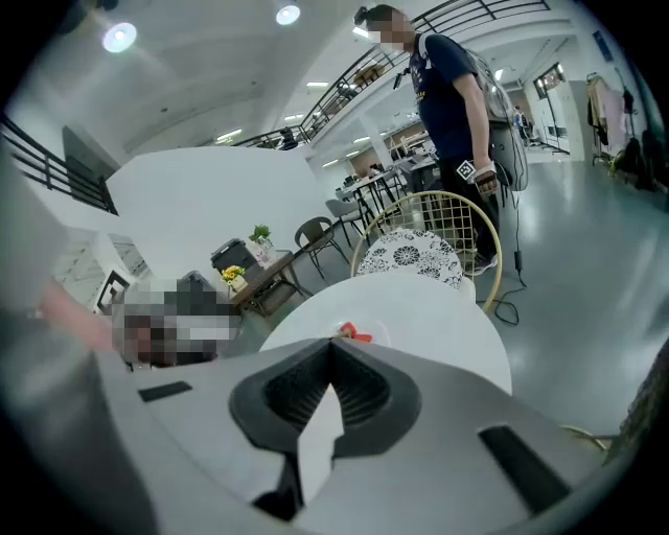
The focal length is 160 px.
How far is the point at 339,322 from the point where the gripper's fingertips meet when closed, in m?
0.23

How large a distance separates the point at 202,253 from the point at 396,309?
3.02 meters

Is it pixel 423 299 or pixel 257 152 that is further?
pixel 257 152

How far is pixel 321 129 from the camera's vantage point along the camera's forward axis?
13.830 ft

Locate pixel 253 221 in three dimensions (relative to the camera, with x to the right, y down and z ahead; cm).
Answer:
(-148.0, -80.9, 275.2)

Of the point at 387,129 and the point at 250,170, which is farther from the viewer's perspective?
the point at 387,129

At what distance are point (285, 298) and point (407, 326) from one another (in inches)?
60.59

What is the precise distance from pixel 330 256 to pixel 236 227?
178.3cm

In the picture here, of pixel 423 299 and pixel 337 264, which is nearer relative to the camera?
pixel 423 299

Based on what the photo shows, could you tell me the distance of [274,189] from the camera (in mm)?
3025

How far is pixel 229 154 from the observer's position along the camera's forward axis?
2559mm

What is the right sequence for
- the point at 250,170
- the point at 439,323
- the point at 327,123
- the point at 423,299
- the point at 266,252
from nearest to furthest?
the point at 439,323
the point at 423,299
the point at 266,252
the point at 250,170
the point at 327,123

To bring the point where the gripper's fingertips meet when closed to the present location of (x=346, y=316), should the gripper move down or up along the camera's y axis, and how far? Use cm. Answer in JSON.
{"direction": "down", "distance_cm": 5.9}

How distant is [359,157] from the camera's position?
4.52m

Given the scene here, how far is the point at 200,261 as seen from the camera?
218.8 centimetres

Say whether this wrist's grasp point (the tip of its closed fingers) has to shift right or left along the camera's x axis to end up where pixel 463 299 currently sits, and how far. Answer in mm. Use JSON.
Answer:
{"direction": "right", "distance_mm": 222}

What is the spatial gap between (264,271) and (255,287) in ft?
0.47

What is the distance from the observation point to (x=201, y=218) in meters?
2.25

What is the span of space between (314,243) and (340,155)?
4.19 meters

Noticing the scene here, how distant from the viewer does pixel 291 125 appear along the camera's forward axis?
434.4 centimetres

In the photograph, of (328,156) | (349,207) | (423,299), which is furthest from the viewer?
(328,156)

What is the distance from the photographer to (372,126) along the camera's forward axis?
343.1 centimetres

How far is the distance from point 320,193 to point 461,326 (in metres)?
3.88

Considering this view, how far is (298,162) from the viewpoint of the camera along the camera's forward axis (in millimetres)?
3418

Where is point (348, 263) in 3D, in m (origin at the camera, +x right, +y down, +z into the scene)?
(0.226, -0.002, 2.179)

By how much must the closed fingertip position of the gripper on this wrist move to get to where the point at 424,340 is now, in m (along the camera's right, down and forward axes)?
(0.144, 0.060, 0.095)

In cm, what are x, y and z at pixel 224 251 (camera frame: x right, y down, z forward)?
(-158.5, -18.6, 206.5)
